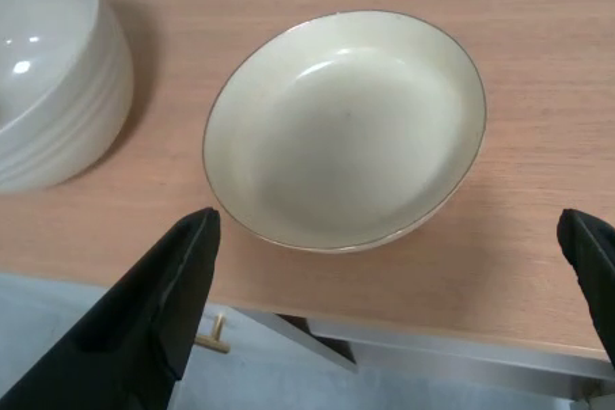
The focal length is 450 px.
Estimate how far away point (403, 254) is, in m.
0.215
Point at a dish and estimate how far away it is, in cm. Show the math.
Location: (345, 131)
Edge pixels: (205, 131), (483, 131)
Size in pixels = 483 − 205 = 278 px
Physical size ≈ 14.7 cm
Depth = focal length × physical size ÷ size in pixels = 450 × 14.7 ÷ 278 = 23.8 cm
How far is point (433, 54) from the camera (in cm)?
23.7
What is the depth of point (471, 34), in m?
0.255
